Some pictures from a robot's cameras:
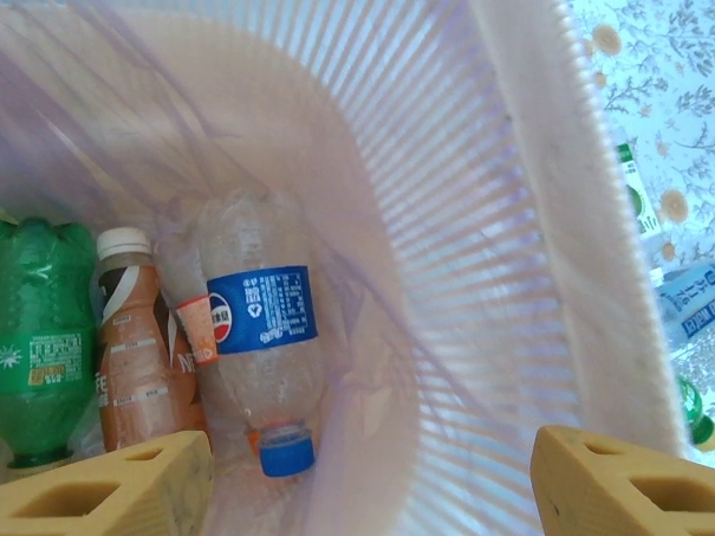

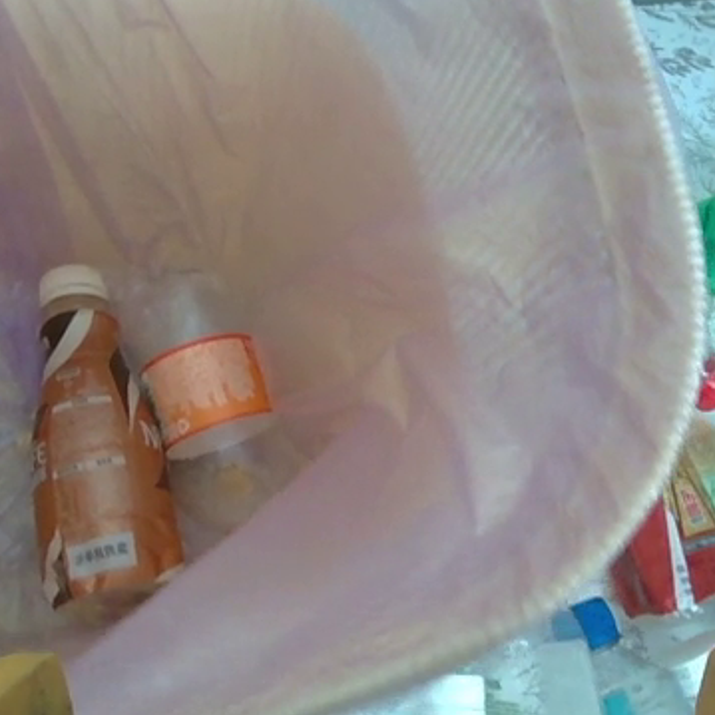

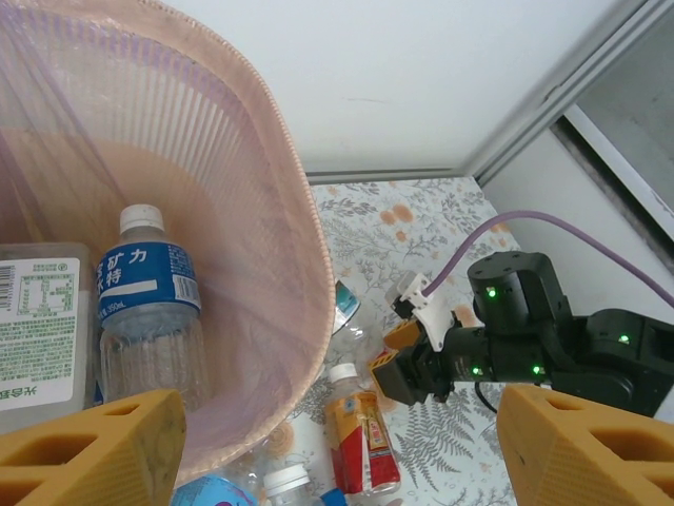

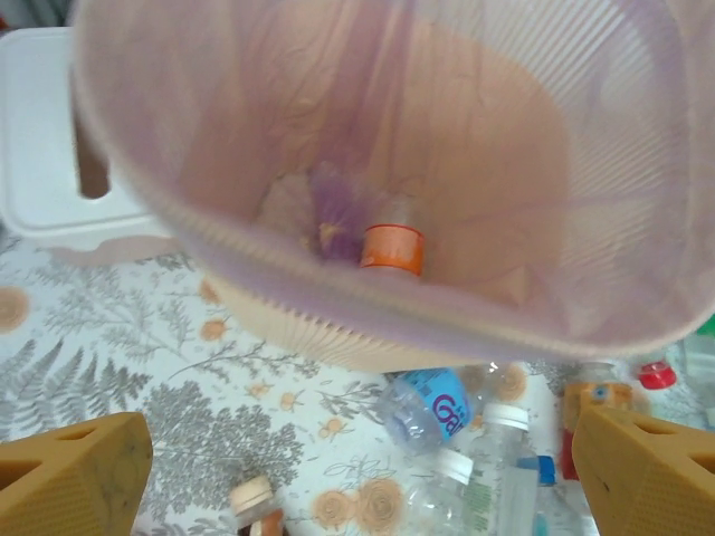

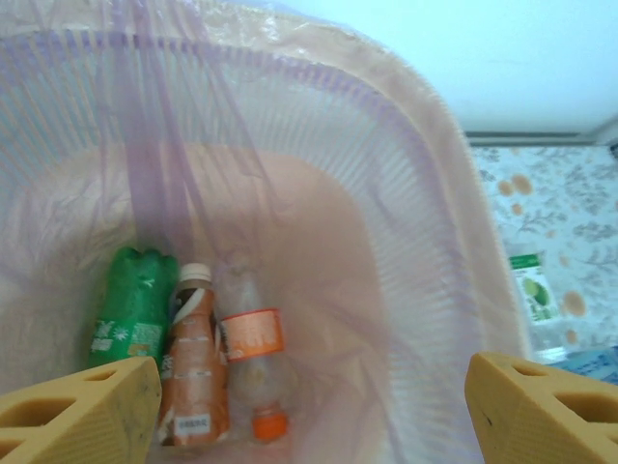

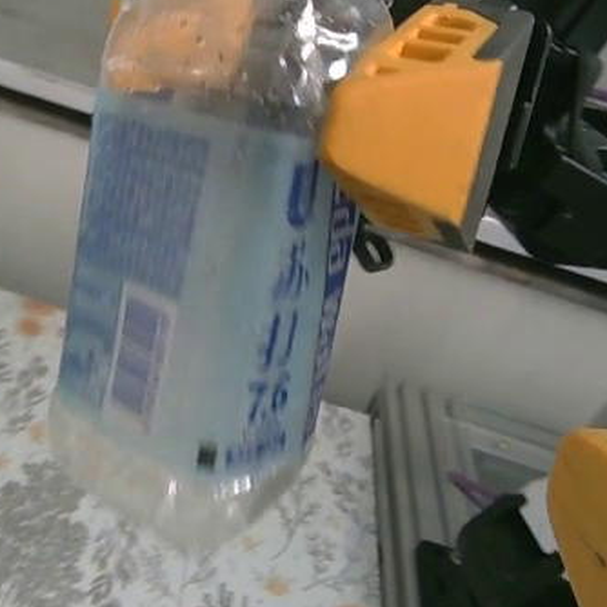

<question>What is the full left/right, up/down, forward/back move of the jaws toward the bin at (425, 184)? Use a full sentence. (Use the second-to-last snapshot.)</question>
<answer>The end effector reaches the bin at (425, 184) with its fingertips after moving 62 mm right, 7 mm up and 129 mm forward.</answer>
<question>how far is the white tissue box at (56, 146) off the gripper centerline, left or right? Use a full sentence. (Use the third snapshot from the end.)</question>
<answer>The lateral shift required before the jaws line up with the white tissue box at (56, 146) is 237 mm left.</answer>
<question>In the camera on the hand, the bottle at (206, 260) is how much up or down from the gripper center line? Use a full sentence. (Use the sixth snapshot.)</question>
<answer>Looking through the wrist camera, the vertical separation between the gripper's forward line and the bottle at (206, 260) is 1 mm up.</answer>
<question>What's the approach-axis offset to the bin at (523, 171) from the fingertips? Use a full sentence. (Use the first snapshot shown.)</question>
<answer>Projected onto the approach axis, the distance from the fingertips to the bin at (523, 171) comes to 42 mm.</answer>
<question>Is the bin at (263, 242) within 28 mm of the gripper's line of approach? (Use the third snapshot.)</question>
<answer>no</answer>
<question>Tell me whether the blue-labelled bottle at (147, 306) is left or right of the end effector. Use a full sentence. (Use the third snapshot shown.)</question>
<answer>Relative to the gripper, the blue-labelled bottle at (147, 306) is on the left.</answer>
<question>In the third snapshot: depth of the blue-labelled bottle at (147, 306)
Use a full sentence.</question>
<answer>The blue-labelled bottle at (147, 306) is at a depth of 258 mm.</answer>
